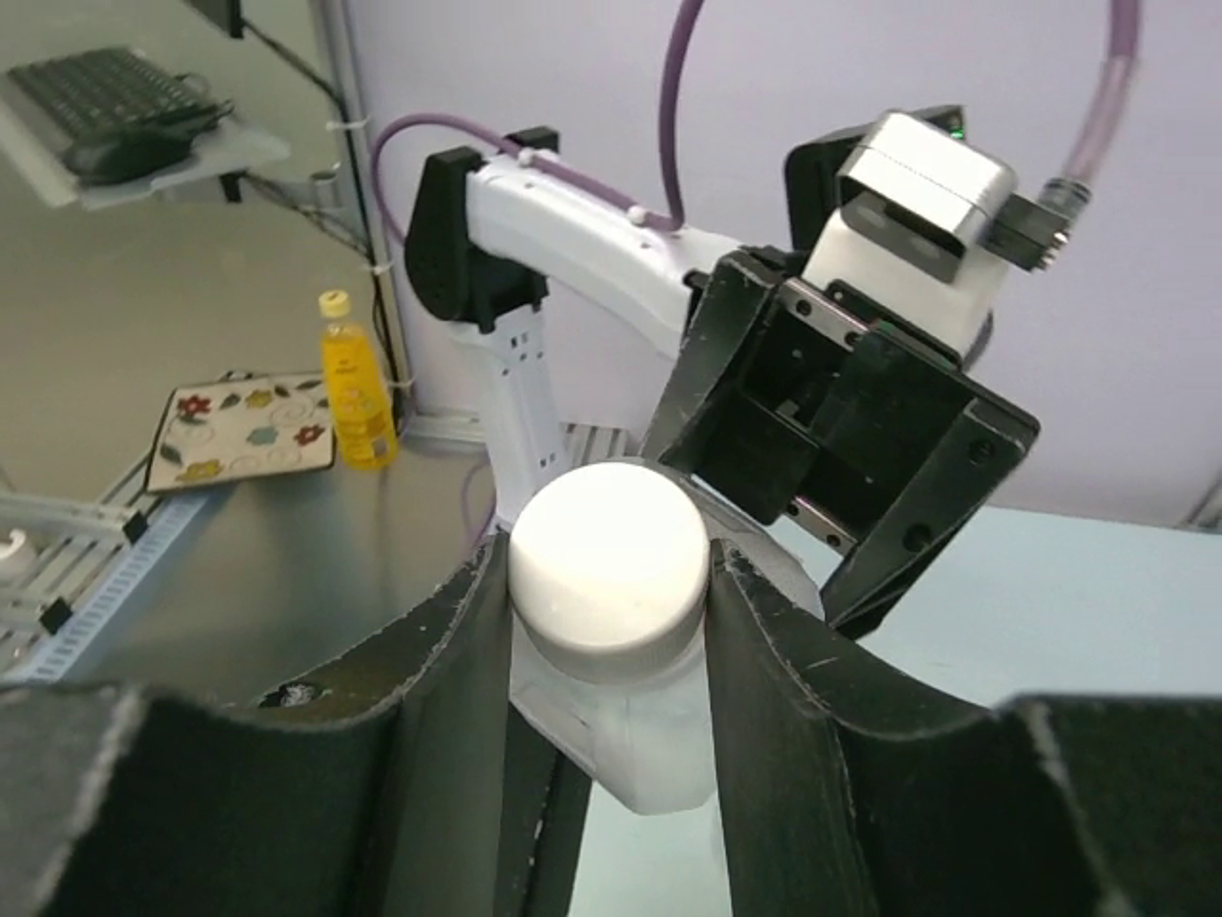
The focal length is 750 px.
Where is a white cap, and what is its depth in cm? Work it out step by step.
Location: (608, 545)
Edge pixels: (610, 463), (610, 682)
Size in the image = 682 - 463 = 219 px
Real size ≈ 4.4 cm
Depth = focal length · real size / size in the image = 750 · 4.4 / 219 = 15.1 cm
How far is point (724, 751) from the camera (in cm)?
11.1
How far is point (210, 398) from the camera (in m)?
1.001
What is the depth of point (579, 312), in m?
0.899
